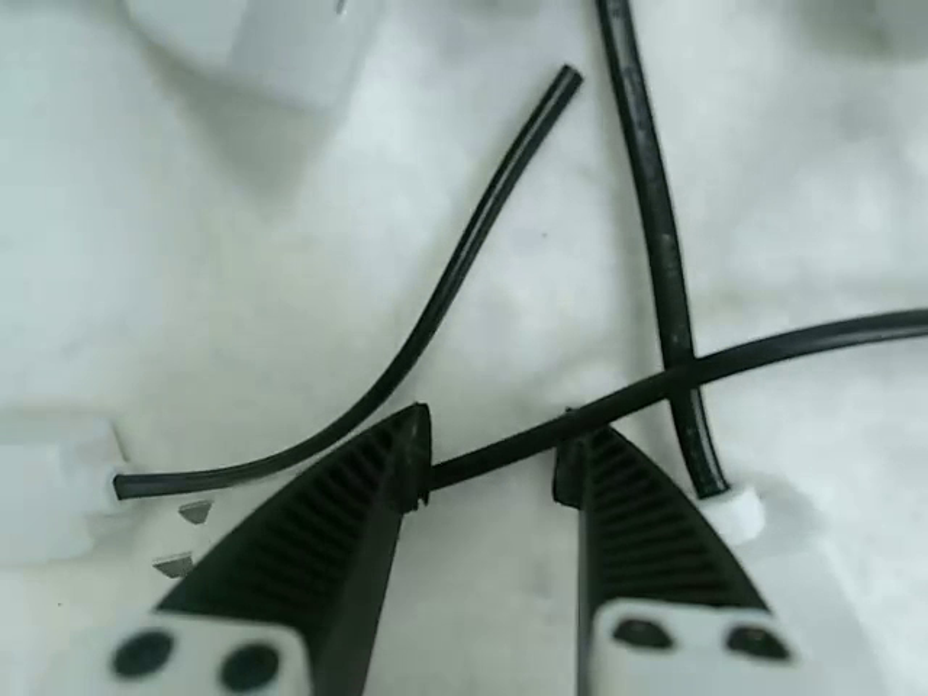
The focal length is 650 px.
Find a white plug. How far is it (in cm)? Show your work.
Pixel: (60, 460)
Endpoints: (65, 415), (65, 557)
Apparent span = 557 − 415 = 142 px
Real span ≈ 3.2 cm
Distance = focal length × real span / apparent span = 650 × 3.2 / 142 = 14.6 cm
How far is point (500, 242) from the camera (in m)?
0.116
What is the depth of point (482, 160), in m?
0.113
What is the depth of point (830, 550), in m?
0.113
